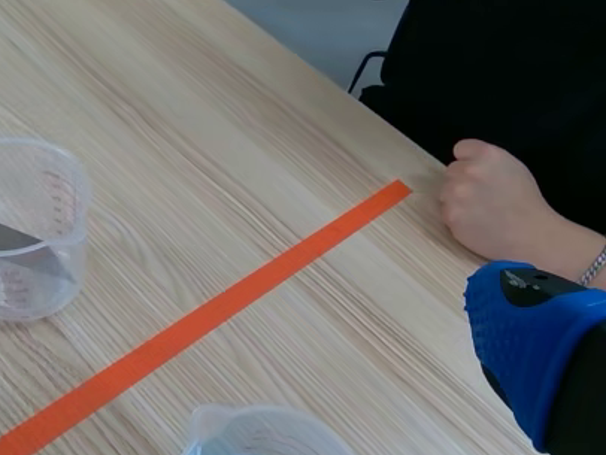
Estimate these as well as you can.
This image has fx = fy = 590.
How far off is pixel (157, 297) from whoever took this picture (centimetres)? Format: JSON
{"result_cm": 40.6}
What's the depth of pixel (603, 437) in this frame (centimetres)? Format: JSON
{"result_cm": 8.1}
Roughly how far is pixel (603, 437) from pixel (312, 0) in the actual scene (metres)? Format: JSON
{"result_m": 0.945}
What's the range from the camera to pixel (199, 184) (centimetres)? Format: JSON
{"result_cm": 49.0}
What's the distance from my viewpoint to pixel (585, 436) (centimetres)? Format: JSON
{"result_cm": 8.4}
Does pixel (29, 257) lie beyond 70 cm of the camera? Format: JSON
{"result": false}
